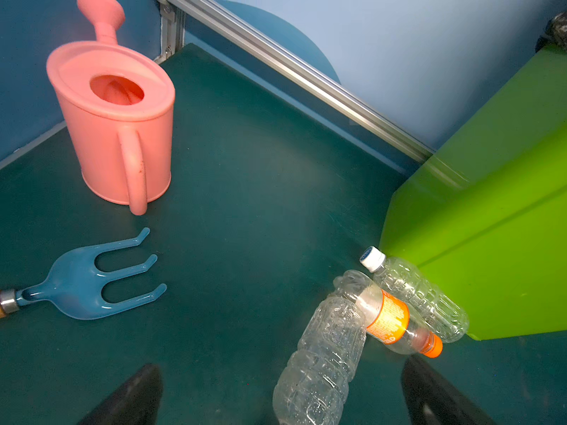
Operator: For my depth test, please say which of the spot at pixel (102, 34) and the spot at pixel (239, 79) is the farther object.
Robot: The spot at pixel (239, 79), I'd say.
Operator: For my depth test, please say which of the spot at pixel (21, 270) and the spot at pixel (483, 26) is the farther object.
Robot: The spot at pixel (483, 26), I'd say.
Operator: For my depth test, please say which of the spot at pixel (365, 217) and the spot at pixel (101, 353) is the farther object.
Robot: The spot at pixel (365, 217), I'd say.
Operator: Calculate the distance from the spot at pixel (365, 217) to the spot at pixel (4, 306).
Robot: Straight line: 467 mm.
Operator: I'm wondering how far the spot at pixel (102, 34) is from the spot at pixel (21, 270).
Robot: About 232 mm.
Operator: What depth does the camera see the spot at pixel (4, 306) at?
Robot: Depth: 176 mm.
